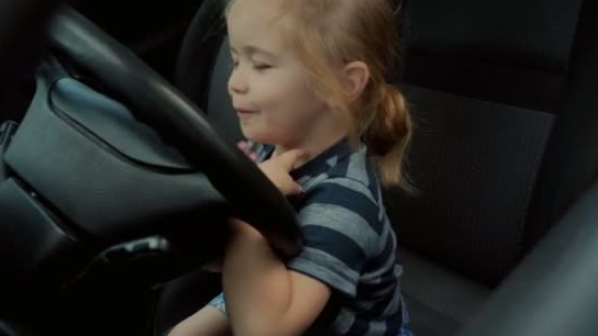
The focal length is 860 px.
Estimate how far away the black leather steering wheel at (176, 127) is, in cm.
69.3
